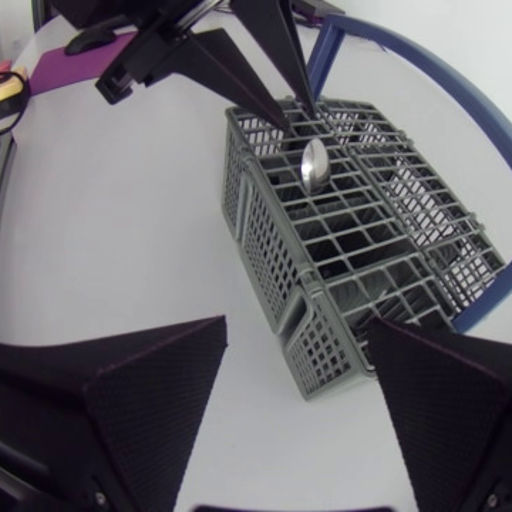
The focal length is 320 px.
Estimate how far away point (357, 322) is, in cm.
16.1
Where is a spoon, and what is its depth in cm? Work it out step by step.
Location: (315, 162)
Endpoints: (315, 138), (315, 191)
Apparent size = 191 - 138 = 53 px
Real size ≈ 3.3 cm
Depth = focal length · real size / apparent size = 320 · 3.3 / 53 = 19.9 cm
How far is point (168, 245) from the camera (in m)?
0.290
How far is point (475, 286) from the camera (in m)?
0.189
